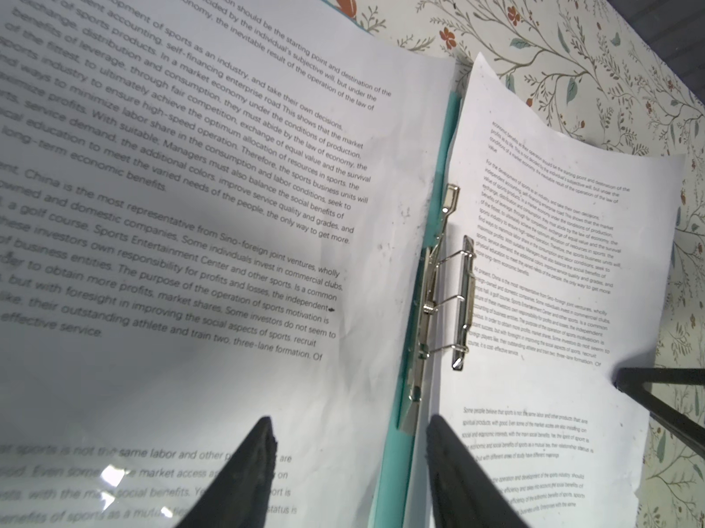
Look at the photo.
Query: The metal clip at [467, 304] from the spot at [14, 188], distance (centimeters)? Reply in plain English.
Result: I get 20.6 centimetres.
Query: The spot at [576, 465] from the spot at [247, 347], distance (centimeters)? Reply in plain English.
Result: I get 25.9 centimetres.
Query: The spot at [702, 20] from the spot at [598, 476], distance (centimeters)? Reply in plain English.
Result: I get 55.1 centimetres.
